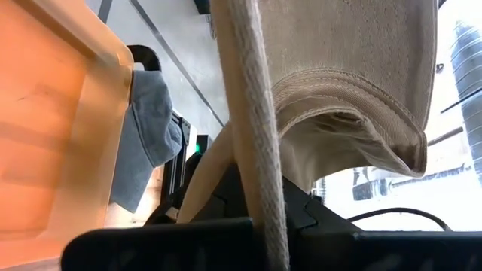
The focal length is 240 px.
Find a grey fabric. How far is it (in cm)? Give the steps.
Pixel: (149, 145)
Edges: (121, 137), (180, 148)
Apparent span = √((180 - 121)² + (148 - 137)²) = 60 px
Physical span ≈ 9.7 cm
Depth = focal length · physical span / apparent span = 240 · 9.7 / 60 = 38.8 cm
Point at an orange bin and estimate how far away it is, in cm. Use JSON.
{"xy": [65, 59], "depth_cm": 32.1}
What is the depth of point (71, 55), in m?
0.327
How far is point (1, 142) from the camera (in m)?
0.251
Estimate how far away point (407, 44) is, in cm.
17.6
